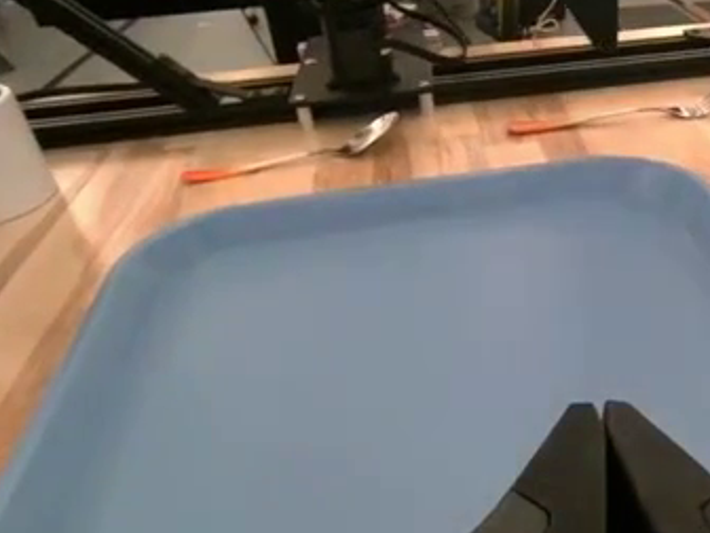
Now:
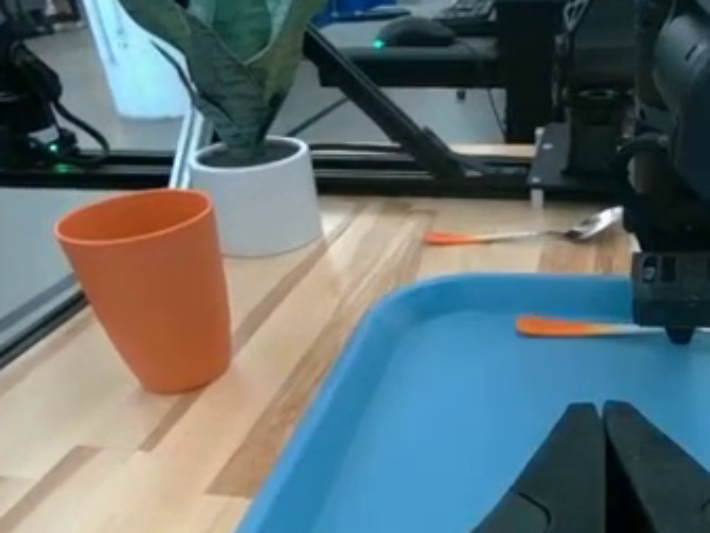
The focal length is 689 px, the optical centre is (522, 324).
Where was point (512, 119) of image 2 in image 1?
[280, 41]
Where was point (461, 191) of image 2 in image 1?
[220, 122]
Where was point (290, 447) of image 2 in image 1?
[30, 428]
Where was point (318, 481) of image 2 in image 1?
[74, 457]
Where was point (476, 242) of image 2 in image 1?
[241, 173]
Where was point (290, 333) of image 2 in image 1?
[29, 306]
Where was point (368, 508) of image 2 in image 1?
[142, 473]
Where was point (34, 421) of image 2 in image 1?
out of view
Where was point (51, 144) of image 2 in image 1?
out of view
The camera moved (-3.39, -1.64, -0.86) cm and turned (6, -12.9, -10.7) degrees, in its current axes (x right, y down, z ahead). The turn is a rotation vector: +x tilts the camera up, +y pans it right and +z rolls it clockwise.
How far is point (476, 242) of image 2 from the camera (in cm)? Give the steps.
Match in image 1: (241, 173)
Lens distortion: small
Corrected for the turn = (241, 173) rotated by (-6, 12.9, 10.7) degrees = (435, 222)
Shift in x = 435 − 476 = -41 px
Pixels from centre = 435 − 522 = -87 px
Depth = (focal length × move right − pixels from centre × move ahead) ÷ shift = (689 × (-3.39) − (-87) × (-0.86)) ÷ (-41) = (-2335.71 − 74.82) ÷ (-41) = -2410.53 ÷ (-41) = 58.8 cm
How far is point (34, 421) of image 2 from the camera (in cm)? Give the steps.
Match in image 1: out of view, so can't triangulate
Estimated depth ≈ 38.7 cm
